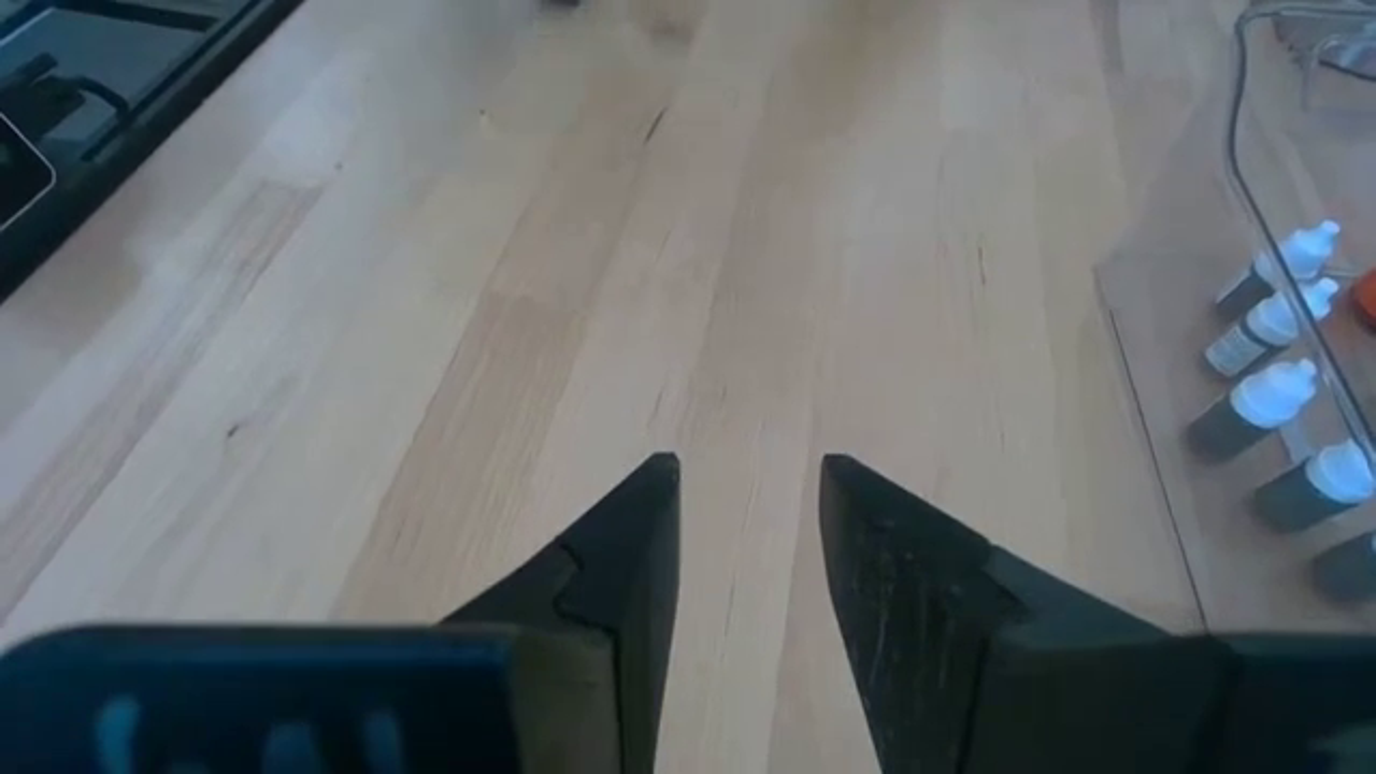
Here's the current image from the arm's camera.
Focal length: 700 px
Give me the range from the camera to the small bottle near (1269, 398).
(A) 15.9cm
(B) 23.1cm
B
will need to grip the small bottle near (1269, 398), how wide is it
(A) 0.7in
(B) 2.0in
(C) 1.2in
A
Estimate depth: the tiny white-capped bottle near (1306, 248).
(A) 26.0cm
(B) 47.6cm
A
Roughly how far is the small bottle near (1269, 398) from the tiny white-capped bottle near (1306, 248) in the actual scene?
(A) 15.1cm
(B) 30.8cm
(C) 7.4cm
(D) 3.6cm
C
